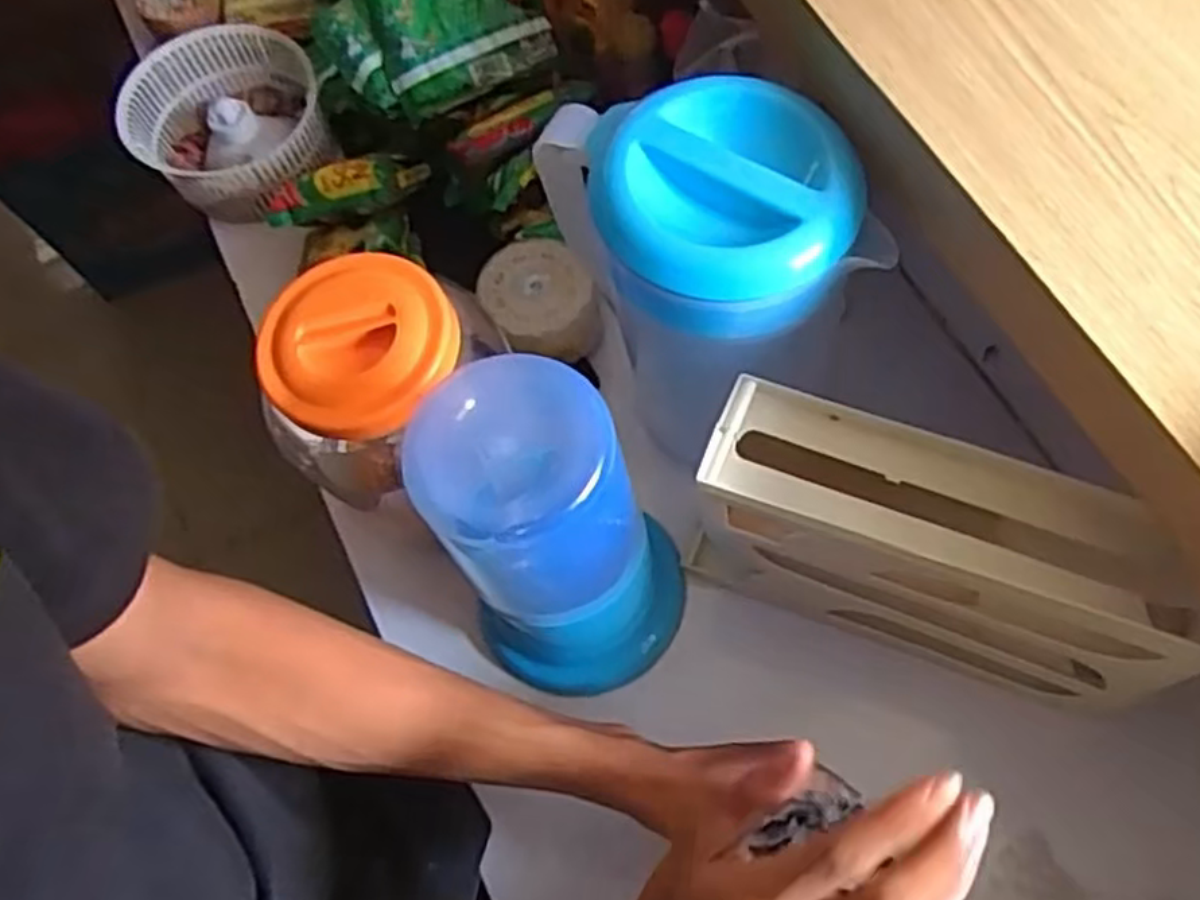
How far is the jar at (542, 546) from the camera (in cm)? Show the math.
Edge pixels: (464, 366), (624, 686)
Actual size ≈ 21.8 cm
Apparent size = √((624 - 464)² + (686 - 366)²) = 358 px
Focal length ≈ 910 px
Depth = focal length × actual size / apparent size = 910 × 21.8 / 358 = 55.4 cm
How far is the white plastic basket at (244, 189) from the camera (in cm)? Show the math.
Edge pixels: (155, 172), (298, 44)
Actual size ≈ 17.0 cm
Apparent size = √((298 - 155)² + (172 - 44)²) = 192 px
Depth = focal length × actual size / apparent size = 910 × 17.0 / 192 = 80.6 cm
